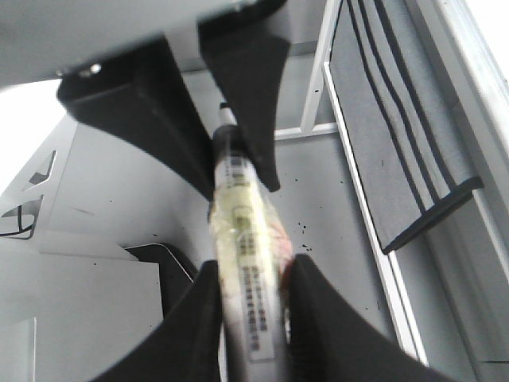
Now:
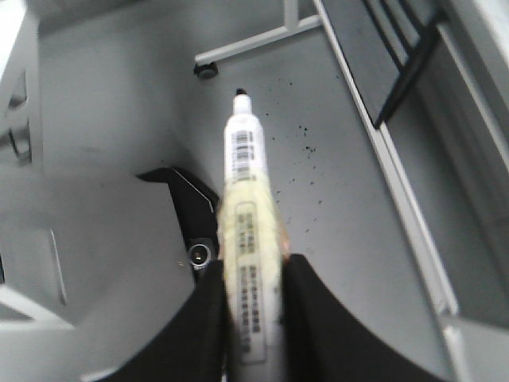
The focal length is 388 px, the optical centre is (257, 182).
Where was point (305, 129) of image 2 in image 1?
[304, 227]
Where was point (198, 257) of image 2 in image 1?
hidden
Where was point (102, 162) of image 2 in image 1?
[93, 225]
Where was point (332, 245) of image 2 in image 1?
hidden
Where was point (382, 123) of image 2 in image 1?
[392, 251]
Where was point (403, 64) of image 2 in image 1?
[427, 207]
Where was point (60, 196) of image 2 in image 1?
[50, 275]
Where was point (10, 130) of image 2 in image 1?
[21, 204]
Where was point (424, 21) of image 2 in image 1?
[457, 180]
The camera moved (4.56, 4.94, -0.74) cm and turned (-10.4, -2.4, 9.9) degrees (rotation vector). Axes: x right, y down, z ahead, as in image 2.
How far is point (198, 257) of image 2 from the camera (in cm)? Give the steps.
Same point in image 1: hidden, so can't triangulate
Depth by eye ~ 86.6 cm
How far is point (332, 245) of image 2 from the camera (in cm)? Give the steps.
Same point in image 1: hidden, so can't triangulate
Depth by eye ~ 102.7 cm
